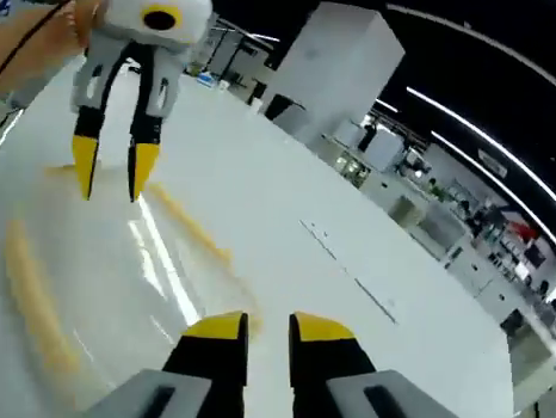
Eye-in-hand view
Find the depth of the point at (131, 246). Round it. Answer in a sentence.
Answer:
It's roughly 25cm from the lens.
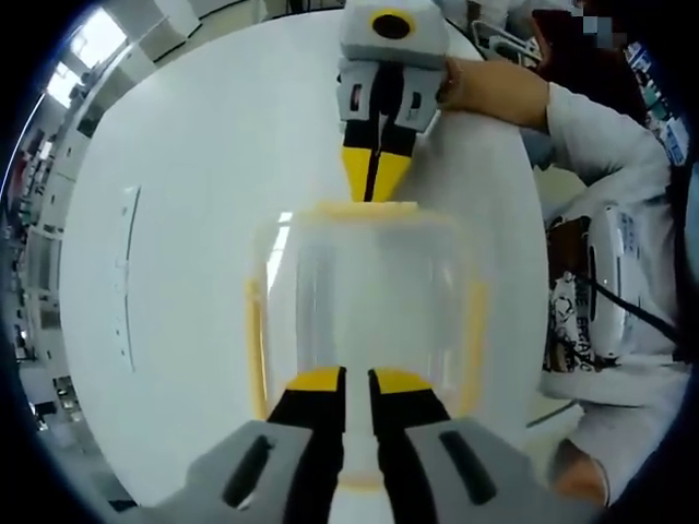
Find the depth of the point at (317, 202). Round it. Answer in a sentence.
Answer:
It's roughly 21cm from the lens.
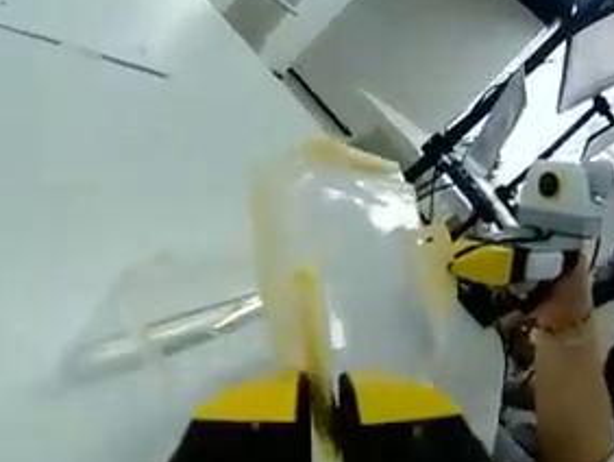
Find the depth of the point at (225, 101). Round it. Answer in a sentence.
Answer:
It's roughly 28cm from the lens.
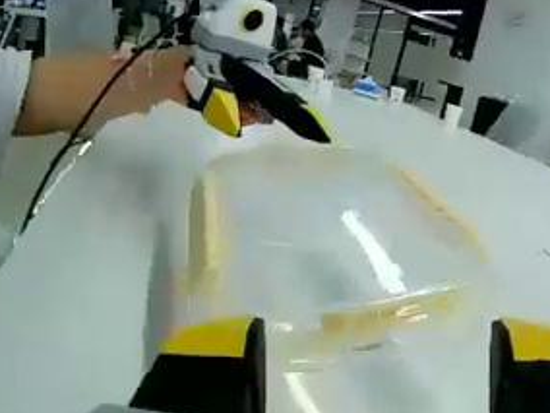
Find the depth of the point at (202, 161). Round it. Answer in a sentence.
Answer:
It's roughly 54cm from the lens.
